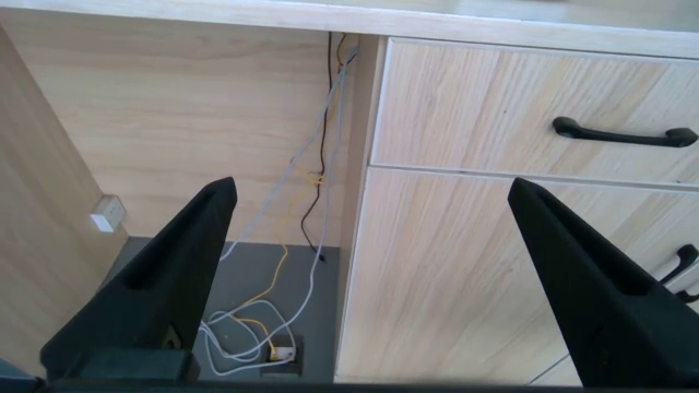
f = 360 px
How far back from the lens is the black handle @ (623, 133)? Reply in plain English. 0.335 m from the camera.
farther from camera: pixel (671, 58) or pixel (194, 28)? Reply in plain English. Pixel (194, 28), I'd say.
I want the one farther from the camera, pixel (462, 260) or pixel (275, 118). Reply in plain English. My answer is pixel (275, 118).
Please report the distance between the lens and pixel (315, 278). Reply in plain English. I'd estimate 1.203 m.
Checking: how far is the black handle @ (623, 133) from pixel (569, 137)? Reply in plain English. Around 0.055 m, point to point.
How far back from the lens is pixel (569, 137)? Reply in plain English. Estimated at 0.325 m.
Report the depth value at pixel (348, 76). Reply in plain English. Around 0.805 m.
